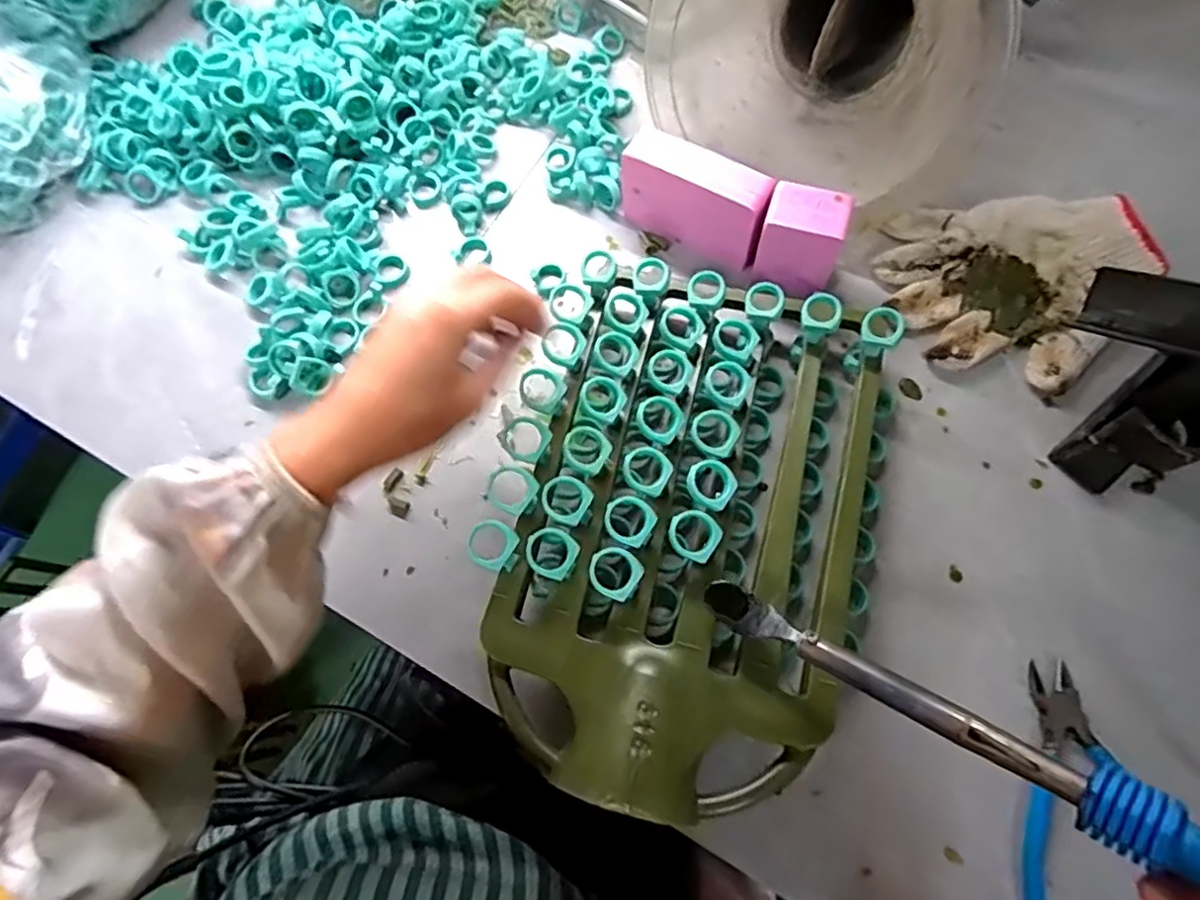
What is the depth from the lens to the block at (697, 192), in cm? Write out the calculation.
Opposite edges: (620, 166), (760, 228)
Actual size across the view ≈ 11.3 cm
Size in pixels = √((760 − 620)² + (228 − 166)²) = 153 px
Focal length ≈ 640 px
Distance = focal length × actual size / size in pixels = 640 × 11.3 / 153 = 47.3 cm
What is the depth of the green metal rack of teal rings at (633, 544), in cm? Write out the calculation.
Opposite edges: (714, 273), (608, 808)
Actual size across the view ≈ 33.3 cm
Size in pixels = √((714 − 608)² + (808 − 273)²) = 545 px
Distance = focal length × actual size / size in pixels = 640 × 33.3 / 545 = 39.1 cm
